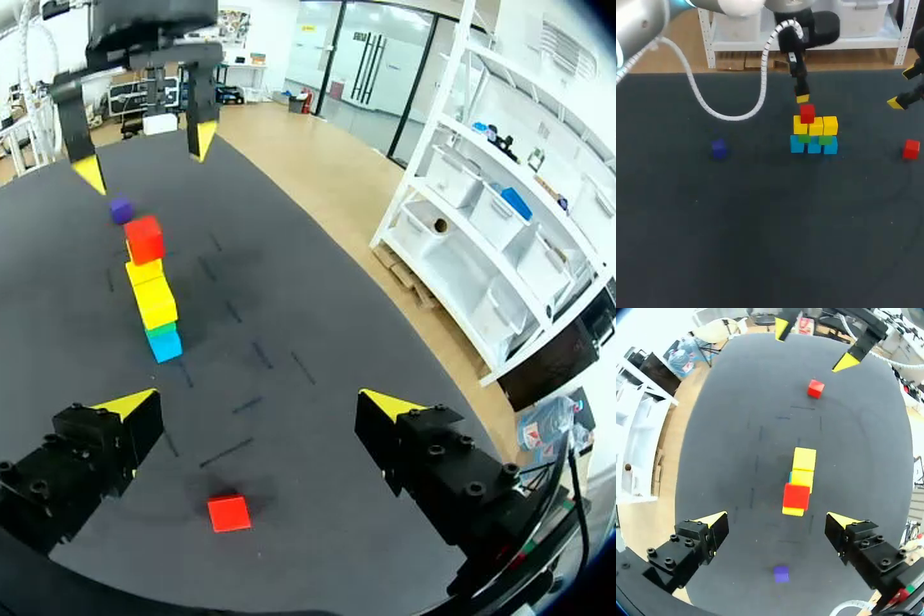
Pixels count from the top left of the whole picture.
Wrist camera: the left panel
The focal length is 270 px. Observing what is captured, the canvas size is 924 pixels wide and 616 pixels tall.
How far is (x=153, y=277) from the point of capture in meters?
0.209

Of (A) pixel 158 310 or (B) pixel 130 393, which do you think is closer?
(A) pixel 158 310

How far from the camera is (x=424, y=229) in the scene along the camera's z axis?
53.16 inches

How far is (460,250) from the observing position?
1.620 m

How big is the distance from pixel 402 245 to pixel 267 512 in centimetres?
157.8

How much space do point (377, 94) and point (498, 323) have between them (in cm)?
298.5

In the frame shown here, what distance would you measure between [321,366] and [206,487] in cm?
18.2

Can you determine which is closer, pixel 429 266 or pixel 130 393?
pixel 130 393

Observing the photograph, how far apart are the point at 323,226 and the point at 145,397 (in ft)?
5.643

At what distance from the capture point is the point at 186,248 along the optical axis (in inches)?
13.97

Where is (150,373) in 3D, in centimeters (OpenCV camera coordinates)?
(-16.2, 7.0, 24.4)

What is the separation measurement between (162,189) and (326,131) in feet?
10.689

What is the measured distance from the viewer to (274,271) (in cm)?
37.2

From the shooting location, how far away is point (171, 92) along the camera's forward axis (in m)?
2.020

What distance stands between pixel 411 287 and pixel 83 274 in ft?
5.303

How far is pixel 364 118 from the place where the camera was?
2.885 m

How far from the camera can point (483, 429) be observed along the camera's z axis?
31.1 centimetres

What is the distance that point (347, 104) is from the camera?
290.2cm

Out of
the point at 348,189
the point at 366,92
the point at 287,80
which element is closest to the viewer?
the point at 348,189

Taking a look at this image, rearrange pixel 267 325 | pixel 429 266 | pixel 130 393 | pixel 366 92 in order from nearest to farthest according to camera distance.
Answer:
pixel 130 393 < pixel 267 325 < pixel 429 266 < pixel 366 92

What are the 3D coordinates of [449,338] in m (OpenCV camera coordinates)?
(0.841, 0.179, 1.440)

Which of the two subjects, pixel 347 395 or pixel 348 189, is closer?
pixel 347 395

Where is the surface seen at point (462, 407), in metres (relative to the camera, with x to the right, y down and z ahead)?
(0.226, 0.141, 0.326)
